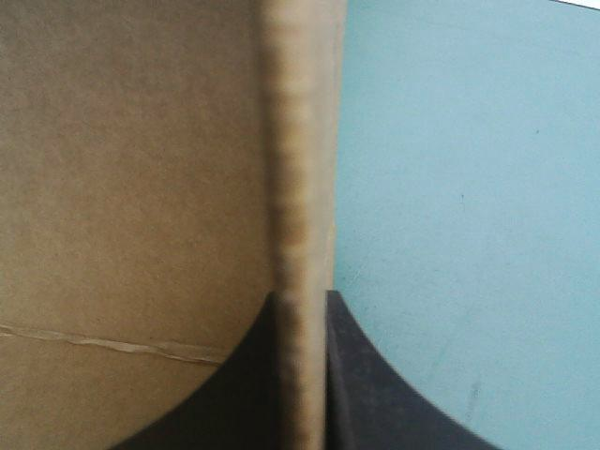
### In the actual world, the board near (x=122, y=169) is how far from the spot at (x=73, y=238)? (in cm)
Estimated: 3.8 cm.

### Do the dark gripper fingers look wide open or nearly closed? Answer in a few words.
Nearly closed

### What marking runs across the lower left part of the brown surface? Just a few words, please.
A thin, pale crease-like line

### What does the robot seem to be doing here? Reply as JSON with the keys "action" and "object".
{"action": "gripping or reaching for an edge", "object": "brown cardboard-like item"}

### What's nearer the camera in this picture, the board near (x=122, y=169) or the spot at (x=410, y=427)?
It looks like the spot at (x=410, y=427) is nearer.

